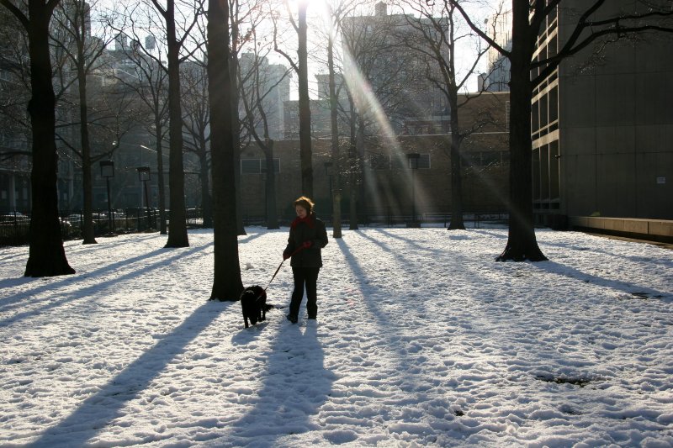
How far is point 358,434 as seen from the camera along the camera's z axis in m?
3.84

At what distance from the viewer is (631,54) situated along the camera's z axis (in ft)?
95.2

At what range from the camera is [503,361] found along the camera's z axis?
5.49 meters

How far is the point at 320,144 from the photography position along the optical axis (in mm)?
45469

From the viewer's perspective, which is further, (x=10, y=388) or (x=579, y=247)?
(x=579, y=247)

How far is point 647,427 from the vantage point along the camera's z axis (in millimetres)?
3842

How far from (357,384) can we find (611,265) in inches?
373

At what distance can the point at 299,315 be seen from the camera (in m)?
8.13

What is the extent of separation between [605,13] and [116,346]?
29.4 metres

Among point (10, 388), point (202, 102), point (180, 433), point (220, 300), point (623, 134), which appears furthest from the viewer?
point (202, 102)

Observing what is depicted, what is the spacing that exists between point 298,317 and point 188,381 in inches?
111

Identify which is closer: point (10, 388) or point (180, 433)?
point (180, 433)

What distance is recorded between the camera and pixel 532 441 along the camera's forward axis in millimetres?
3641

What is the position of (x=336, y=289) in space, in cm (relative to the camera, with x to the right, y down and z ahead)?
(-1, 117, 1034)

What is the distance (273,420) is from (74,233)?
27.6 metres

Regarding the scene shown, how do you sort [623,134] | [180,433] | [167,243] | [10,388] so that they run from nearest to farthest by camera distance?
[180,433]
[10,388]
[167,243]
[623,134]

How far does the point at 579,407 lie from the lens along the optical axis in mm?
4262

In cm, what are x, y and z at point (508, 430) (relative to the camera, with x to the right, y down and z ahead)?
(114, 137, 384)

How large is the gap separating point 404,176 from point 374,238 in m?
22.1

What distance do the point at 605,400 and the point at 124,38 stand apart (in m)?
26.8

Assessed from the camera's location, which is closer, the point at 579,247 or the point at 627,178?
the point at 579,247

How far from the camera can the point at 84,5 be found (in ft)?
78.4

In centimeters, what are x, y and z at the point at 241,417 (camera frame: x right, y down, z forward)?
(-69, 140, 420)
